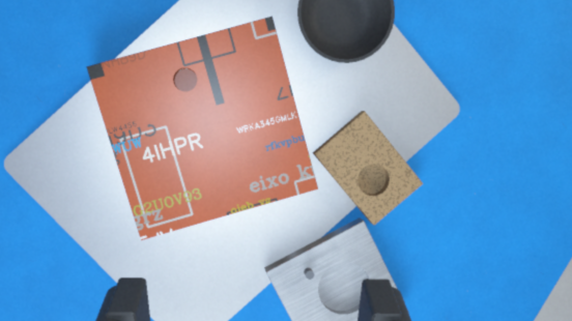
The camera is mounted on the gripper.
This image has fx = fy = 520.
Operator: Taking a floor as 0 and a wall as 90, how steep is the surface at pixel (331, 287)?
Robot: 0°.
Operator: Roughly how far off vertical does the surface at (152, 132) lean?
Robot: 90°.
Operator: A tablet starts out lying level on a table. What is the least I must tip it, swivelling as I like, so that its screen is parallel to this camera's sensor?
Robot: 9°.
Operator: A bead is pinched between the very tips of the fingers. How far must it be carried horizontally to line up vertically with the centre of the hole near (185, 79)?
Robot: 9 cm.
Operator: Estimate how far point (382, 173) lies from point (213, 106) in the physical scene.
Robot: 17 cm.
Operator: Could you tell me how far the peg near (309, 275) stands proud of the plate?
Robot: 1 cm.
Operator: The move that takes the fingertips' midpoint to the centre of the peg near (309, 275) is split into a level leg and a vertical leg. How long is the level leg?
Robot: 11 cm.
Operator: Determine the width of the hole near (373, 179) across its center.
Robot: 3 cm.
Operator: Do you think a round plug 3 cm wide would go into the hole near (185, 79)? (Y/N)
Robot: N.
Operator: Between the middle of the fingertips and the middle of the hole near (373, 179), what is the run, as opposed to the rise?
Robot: 13 cm.
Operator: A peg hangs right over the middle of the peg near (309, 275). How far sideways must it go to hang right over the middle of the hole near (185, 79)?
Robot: 20 cm.
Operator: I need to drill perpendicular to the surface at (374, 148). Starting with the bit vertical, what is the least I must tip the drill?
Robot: 0°.
